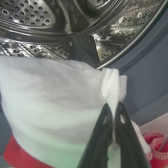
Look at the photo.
With the spot at pixel (140, 49) set to zero depth, the steel drum @ (19, 14) sits at 289 millimetres.
The estimated depth of the spot at pixel (154, 94) from the camera is 101 millimetres.
Comparing the spot at pixel (160, 107) with the spot at pixel (76, 23), the object at greater depth is the spot at pixel (76, 23).
distance from the spot at pixel (68, 21) to the steel drum @ (19, 14) is roughly 127 millimetres
Behind the spot at pixel (138, 96), at a greater camera distance, sits the spot at pixel (68, 21), by 314 millimetres.
The depth of the spot at pixel (68, 41) is 437 millimetres.
